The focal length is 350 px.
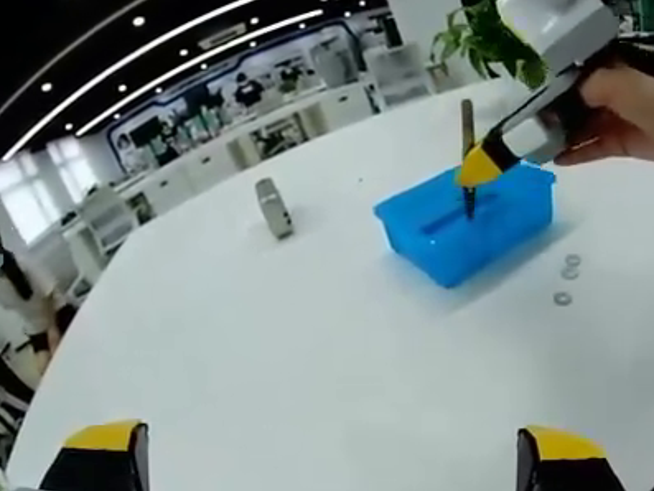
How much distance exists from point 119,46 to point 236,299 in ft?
14.747

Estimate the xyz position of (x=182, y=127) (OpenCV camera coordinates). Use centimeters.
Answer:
(-208.2, -170.4, 450.8)

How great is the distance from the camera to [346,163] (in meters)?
0.723

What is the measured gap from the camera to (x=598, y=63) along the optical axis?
142mm

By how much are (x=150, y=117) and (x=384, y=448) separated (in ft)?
17.524

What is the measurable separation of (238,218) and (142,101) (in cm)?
488.0

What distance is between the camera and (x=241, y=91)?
445.7 centimetres

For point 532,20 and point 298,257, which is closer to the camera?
point 532,20

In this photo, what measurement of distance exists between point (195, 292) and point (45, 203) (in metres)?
5.330

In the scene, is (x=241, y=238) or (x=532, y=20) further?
(x=241, y=238)

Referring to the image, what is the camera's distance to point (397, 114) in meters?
0.993

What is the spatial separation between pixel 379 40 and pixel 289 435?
5.201 m

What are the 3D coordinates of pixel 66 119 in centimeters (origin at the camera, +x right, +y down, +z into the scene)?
(-401.7, -198.8, 401.7)

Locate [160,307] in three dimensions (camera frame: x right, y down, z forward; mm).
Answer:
(-253, 92, 481)

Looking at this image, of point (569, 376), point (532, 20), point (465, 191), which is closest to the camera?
point (532, 20)

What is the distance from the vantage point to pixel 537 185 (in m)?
0.288

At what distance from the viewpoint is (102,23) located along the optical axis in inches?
95.37

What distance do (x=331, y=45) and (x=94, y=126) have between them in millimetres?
3776

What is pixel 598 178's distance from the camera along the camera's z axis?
0.340m

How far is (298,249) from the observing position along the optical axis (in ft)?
1.533

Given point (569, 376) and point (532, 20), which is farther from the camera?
point (569, 376)

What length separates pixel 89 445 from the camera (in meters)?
0.068

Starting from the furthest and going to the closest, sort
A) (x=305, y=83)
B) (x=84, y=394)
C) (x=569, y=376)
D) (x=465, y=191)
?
(x=305, y=83) → (x=84, y=394) → (x=465, y=191) → (x=569, y=376)
